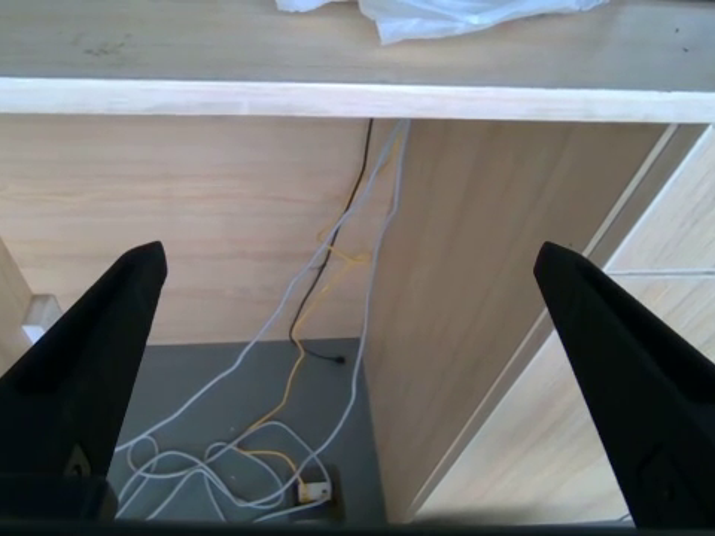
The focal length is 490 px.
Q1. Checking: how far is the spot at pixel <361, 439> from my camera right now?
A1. Roughly 118.3 cm.

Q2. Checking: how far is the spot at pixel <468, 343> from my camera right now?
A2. Roughly 66.8 cm.

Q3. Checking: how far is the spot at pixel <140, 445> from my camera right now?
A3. Roughly 111.1 cm.

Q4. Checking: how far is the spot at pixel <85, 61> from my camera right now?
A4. Roughly 25.8 cm.

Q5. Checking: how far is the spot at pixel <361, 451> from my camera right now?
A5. Roughly 116.5 cm.

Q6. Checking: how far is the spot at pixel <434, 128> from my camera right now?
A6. Roughly 77.3 cm.

